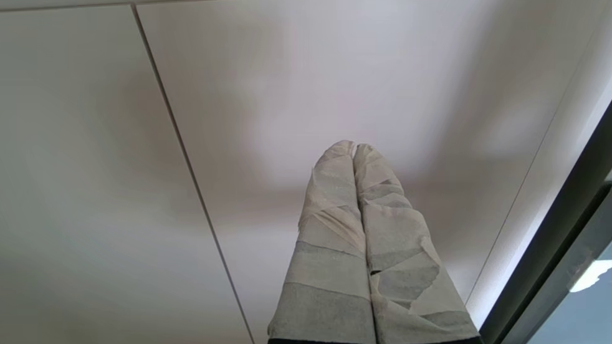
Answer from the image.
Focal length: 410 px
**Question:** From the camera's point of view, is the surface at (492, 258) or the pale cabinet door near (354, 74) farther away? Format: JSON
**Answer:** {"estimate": "surface at (492, 258)"}

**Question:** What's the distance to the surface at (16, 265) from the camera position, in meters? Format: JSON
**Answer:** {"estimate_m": 0.655}

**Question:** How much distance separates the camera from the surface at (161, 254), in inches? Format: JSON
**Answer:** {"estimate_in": 25.9}

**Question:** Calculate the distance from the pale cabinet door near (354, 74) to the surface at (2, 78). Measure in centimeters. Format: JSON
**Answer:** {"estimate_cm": 35.2}

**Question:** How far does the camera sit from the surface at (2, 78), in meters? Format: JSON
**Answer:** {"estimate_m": 0.414}

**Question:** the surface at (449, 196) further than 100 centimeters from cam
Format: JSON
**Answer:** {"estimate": false}

